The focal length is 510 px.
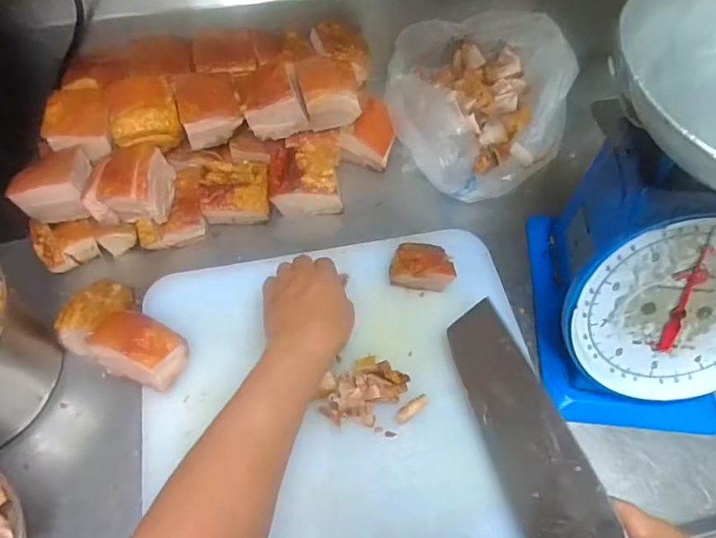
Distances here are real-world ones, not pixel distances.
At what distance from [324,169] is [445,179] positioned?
15.1 cm

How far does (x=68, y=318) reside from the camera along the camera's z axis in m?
0.500

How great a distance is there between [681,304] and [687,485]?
18.6 cm

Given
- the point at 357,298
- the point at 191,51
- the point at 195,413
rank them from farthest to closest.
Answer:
the point at 191,51
the point at 357,298
the point at 195,413

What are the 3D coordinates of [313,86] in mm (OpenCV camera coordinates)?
(-54, -220, 611)

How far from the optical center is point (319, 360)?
440 millimetres

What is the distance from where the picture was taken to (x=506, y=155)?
2.316ft

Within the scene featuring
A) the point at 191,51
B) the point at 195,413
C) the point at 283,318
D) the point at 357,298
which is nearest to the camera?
the point at 283,318

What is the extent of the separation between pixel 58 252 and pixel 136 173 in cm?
13.3

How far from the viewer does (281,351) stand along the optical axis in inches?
16.69

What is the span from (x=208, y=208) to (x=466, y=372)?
0.345 metres

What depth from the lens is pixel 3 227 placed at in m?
0.652

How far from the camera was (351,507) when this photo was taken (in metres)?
0.458

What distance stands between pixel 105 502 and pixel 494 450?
364mm

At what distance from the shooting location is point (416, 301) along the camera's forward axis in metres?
0.563

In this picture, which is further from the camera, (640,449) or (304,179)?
(304,179)

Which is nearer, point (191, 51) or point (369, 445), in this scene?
point (369, 445)

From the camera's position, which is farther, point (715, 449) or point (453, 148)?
point (453, 148)

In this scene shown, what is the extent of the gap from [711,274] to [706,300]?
0.028 meters

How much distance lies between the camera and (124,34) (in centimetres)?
66.9

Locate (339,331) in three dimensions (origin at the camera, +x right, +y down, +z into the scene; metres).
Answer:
(-0.017, 0.058, 0.475)

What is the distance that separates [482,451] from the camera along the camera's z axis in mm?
471

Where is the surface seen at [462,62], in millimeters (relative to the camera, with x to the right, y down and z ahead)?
(158, -313, 771)
